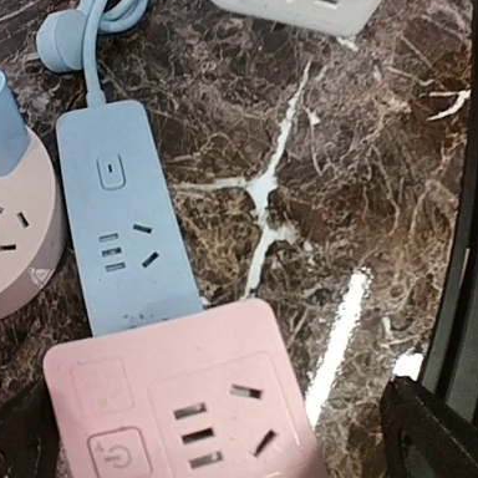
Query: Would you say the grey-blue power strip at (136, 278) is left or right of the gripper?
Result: That's left.
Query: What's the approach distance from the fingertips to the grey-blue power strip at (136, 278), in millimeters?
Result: The grey-blue power strip at (136, 278) is 69mm ahead.
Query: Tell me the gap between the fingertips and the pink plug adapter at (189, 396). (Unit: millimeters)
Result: That's about 10mm.
